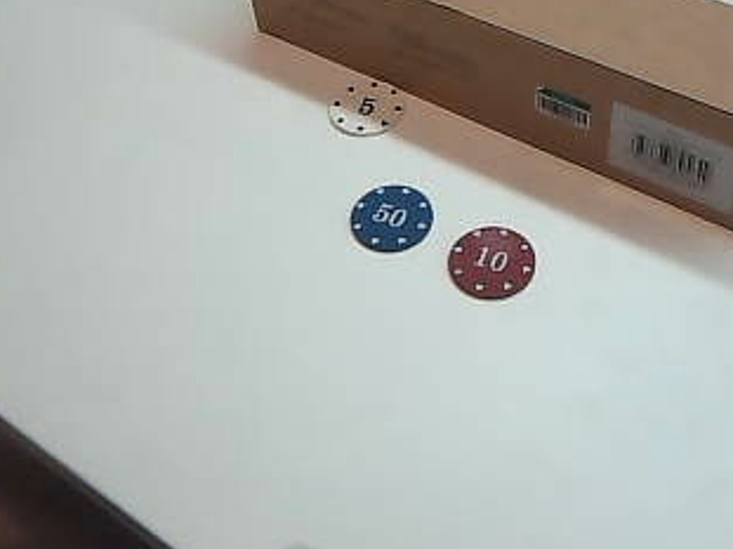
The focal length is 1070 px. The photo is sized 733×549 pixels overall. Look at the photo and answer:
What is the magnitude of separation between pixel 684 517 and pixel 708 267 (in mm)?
114

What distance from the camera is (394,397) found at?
443mm

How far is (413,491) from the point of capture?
0.417 m

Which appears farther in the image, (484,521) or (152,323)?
(152,323)

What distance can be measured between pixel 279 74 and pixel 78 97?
108mm

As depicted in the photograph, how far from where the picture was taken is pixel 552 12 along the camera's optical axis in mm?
471

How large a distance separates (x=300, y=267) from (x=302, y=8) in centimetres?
14.9

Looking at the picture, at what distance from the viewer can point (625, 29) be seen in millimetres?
459

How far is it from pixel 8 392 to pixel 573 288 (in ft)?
0.800

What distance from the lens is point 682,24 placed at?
1.500 feet

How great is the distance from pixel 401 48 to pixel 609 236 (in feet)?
0.457

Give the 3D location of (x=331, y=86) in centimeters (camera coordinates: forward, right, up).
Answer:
(55.5, -1.9, 9.9)

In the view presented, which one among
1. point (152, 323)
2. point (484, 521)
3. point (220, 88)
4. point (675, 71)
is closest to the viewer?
point (484, 521)

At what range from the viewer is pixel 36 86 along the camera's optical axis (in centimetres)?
58.2

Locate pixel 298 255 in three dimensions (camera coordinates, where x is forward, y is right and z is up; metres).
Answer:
(0.490, -0.031, 0.009)

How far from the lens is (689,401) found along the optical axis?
0.425 m

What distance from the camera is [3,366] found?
47.4cm

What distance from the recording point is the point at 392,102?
0.541 meters

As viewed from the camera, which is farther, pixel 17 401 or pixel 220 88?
pixel 220 88

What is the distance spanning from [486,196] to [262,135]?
4.76 inches

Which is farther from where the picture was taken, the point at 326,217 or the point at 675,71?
the point at 326,217

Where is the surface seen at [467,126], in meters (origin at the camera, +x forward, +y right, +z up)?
(0.527, 0.050, 0.074)

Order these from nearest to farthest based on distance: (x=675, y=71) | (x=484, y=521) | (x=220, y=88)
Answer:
1. (x=484, y=521)
2. (x=675, y=71)
3. (x=220, y=88)
